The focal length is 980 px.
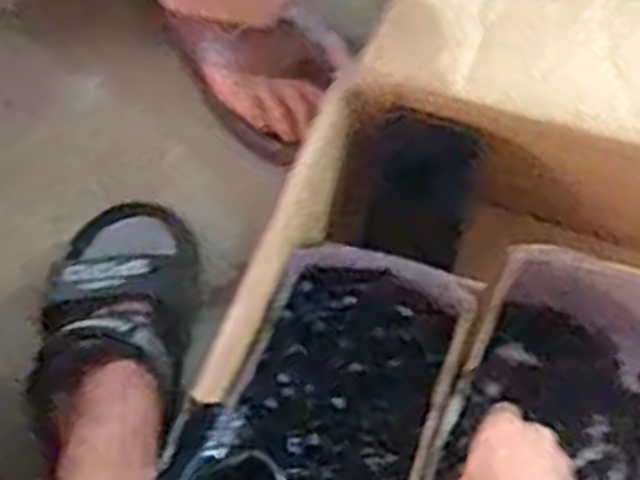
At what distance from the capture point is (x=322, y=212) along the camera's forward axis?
676 millimetres

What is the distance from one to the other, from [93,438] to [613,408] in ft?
1.187

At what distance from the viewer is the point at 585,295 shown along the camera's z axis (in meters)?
0.719

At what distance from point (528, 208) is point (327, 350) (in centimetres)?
17.5

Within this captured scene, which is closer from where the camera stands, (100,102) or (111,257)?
(111,257)

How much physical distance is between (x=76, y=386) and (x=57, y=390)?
0.042ft

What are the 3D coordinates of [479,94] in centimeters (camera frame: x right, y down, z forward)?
(11.0, -10.0, 67.3)

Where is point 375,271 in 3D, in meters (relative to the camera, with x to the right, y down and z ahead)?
(0.038, 0.022, 0.669)

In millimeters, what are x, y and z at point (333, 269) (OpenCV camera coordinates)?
(9, 20, 666)

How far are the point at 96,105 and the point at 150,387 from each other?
314 mm

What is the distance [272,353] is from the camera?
654 mm

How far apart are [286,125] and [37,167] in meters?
0.218

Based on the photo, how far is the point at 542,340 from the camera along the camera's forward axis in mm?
714

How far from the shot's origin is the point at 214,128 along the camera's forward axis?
82.3cm

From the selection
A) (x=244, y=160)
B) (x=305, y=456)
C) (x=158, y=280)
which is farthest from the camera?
(x=244, y=160)

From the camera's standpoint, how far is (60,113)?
2.878 ft

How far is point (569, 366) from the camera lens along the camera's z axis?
0.707m

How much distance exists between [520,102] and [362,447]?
25.8 centimetres

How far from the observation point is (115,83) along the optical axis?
0.881 m

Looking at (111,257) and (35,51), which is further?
(35,51)

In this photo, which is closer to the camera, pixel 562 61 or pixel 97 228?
pixel 562 61

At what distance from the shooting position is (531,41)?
68.6 cm

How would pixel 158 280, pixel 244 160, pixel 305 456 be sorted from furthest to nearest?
pixel 244 160
pixel 158 280
pixel 305 456
